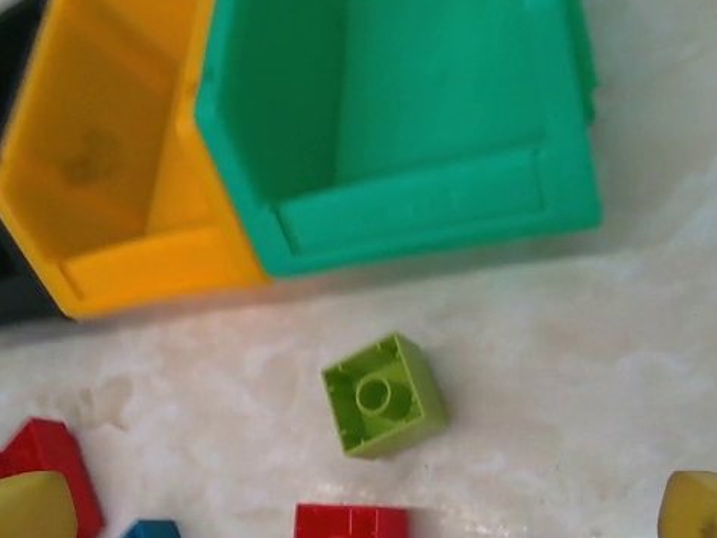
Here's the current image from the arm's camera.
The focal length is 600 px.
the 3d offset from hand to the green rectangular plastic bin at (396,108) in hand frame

Right 1.4 cm, up 2.4 cm and forward 20.0 cm.

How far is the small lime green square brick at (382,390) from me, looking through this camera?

Roughly 20.7 cm.

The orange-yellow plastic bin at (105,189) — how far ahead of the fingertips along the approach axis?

Roughly 22.2 cm.

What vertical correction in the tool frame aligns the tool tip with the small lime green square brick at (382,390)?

Down 5.3 cm.

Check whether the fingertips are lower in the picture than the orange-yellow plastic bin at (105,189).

Yes.

